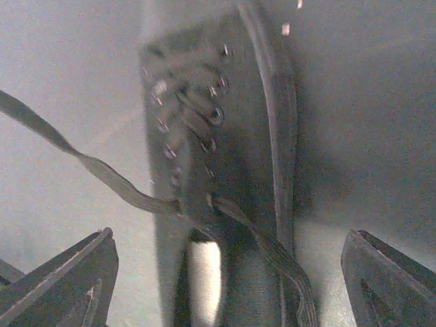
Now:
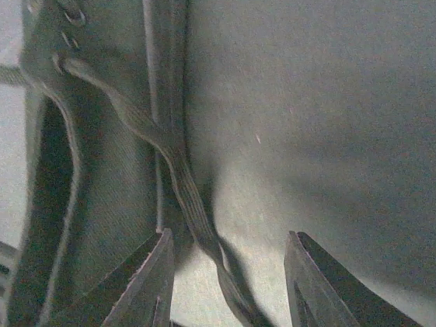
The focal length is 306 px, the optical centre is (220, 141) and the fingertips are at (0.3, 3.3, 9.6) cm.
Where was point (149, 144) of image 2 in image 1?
[282, 273]
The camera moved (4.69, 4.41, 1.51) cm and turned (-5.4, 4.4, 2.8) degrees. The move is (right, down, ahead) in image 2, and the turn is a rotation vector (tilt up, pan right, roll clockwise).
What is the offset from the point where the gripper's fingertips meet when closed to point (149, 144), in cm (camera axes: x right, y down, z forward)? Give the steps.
Same point in image 1: (282, 273)
Lens distortion: small
Without the rotation = (282, 273) rotated by (5.4, -4.4, -2.8) degrees = (262, 236)
Parallax in x = 262 - 149 = 113 px
Pixels from centre = 262 - 220 = 42 px
Depth = (focal length * move right - pixels from centre * move ahead) / parallax = (306 * 4.69 - 42 * 1.51) / 113 = (1435.14 - 63.42) / 113 = 1371.72 / 113 = 12.1 cm
Right of the camera = (x - centre x) * depth / focal length = (149 - 220) * 12.1 / 306 = -2.8 cm
Down from the camera = (y - centre y) * depth / focal length = (144 - 141) * 12.1 / 306 = 0.1 cm
Offset = (right, down, depth) - fingertips = (-2.8, 0.1, 12.1) - (0.3, 3.3, 9.6) = (-3.1, -3.2, 2.5) cm
Between the fingers? no
